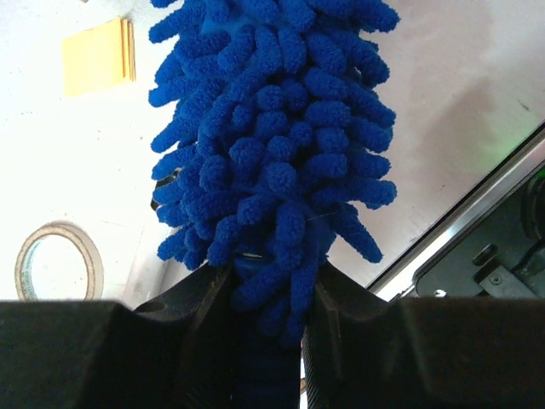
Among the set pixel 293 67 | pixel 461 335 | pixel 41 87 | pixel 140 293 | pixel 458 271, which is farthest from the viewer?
pixel 41 87

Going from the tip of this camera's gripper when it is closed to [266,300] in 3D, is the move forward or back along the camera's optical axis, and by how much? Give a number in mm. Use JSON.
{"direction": "back", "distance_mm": 46}

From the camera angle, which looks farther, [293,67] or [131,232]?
[131,232]

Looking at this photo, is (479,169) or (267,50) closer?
(267,50)

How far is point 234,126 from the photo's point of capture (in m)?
0.104

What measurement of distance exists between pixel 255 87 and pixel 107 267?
245 millimetres

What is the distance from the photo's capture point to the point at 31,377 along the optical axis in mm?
30

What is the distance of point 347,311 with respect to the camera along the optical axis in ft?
0.229

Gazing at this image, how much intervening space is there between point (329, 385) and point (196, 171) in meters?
0.073

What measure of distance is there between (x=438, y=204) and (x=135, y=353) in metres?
0.213

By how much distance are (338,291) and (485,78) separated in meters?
0.193

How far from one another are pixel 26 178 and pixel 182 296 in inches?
12.44

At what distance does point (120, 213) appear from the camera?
282 mm

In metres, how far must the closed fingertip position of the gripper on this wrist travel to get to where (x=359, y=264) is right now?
0.101

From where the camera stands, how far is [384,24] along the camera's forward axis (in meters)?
0.108

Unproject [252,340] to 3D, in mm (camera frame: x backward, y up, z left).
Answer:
(-107, -44, 6)

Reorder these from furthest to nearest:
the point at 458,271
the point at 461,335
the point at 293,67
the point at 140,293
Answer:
the point at 140,293 → the point at 458,271 → the point at 293,67 → the point at 461,335

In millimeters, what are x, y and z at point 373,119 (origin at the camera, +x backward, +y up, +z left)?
(-110, 28, -33)

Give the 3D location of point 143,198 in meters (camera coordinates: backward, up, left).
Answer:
(-0.276, 0.004, 0.107)

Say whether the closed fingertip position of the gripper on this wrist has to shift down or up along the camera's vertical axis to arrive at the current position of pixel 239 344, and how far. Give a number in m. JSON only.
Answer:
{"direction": "down", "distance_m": 0.028}

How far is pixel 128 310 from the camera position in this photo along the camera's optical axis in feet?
0.122

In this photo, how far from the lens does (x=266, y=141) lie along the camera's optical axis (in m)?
0.103

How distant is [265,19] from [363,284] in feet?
0.578

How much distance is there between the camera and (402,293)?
21.9 cm

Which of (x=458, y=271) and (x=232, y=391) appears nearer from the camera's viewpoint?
(x=232, y=391)

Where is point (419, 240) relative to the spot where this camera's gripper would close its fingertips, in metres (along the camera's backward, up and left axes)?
(-0.067, -0.006, -0.097)

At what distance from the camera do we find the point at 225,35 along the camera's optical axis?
4.31 inches
